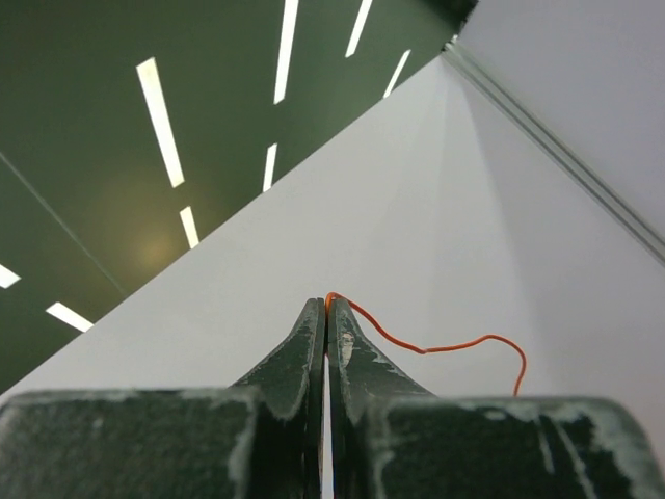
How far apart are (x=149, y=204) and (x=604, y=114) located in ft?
7.161

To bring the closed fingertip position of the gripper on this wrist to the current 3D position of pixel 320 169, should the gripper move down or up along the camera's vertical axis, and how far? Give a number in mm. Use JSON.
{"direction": "up", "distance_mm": 165}

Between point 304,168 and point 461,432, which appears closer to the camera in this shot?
point 461,432

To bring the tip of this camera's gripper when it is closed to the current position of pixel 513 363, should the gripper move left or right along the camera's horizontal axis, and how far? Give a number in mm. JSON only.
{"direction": "right", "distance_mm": 319}

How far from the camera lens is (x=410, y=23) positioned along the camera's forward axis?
9.896ft

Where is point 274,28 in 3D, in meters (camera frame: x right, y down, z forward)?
(-0.272, -1.037, 2.105)

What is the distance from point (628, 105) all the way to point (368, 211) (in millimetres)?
495

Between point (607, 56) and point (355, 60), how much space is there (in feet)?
7.549

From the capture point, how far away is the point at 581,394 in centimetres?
79.3

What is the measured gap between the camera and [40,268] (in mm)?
2178

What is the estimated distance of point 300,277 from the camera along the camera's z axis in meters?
0.755

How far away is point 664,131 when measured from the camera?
0.770m

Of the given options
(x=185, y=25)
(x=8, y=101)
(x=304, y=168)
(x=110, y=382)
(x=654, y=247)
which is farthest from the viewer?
(x=185, y=25)

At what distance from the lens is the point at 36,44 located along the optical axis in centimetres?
139.0

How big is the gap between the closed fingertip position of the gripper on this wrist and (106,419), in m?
0.118

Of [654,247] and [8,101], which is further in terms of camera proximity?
[8,101]

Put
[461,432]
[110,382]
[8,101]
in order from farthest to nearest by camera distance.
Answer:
[8,101] → [110,382] → [461,432]

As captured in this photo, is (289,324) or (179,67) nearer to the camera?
(289,324)

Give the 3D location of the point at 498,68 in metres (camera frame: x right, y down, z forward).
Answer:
(0.344, -0.376, 0.927)

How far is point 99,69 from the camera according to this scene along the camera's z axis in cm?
160.1

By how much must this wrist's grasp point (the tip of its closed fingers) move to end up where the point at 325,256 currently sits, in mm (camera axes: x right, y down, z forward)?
(-11, -7, 626)

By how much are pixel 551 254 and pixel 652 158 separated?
0.803ft

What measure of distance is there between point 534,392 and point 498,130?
1.726ft

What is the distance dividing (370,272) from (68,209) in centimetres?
176.6

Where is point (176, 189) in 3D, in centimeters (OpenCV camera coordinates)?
(-86.9, -33.2, 249.6)

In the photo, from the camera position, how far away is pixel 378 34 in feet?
9.256

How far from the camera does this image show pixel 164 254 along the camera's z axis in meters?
2.907
